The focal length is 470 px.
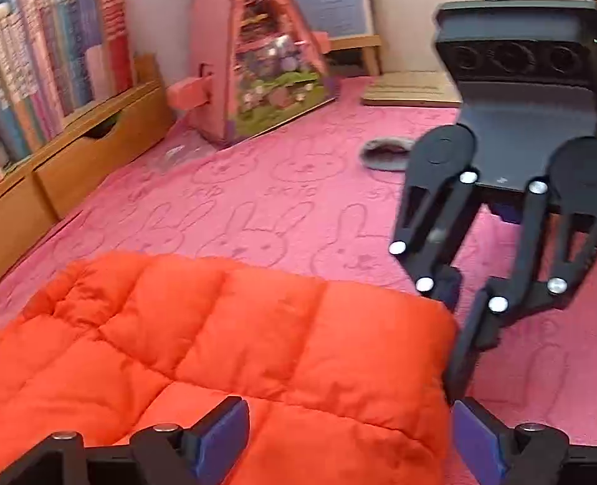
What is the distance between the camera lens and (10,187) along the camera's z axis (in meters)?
0.44

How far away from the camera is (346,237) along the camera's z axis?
1.112ft

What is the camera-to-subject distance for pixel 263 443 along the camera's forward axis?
144mm

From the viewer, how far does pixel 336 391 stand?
0.16 m

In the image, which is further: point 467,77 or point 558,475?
point 467,77

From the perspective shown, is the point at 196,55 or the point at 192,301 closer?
the point at 192,301

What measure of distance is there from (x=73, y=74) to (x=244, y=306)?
50.3cm

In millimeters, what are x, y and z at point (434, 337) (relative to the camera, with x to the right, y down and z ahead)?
(56, 39, 183)

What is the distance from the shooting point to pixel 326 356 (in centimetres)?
17.4

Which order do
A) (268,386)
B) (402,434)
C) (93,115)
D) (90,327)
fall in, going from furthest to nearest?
(93,115), (90,327), (268,386), (402,434)

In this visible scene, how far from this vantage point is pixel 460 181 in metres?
0.23

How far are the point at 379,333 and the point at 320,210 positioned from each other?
0.696 feet

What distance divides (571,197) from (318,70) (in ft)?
1.50

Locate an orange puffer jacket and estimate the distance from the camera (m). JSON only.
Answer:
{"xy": [230, 340], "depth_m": 0.191}

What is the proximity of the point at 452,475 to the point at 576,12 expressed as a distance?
8.67 inches

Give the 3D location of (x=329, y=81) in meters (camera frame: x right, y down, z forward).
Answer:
(0.038, -0.217, 0.598)

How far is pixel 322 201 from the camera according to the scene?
15.38 inches

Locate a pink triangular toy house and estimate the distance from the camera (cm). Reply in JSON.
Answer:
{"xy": [255, 53], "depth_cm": 53.4}

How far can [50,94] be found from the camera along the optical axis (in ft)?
1.63

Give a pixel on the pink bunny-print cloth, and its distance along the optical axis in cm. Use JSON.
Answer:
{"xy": [292, 202], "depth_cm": 40.2}
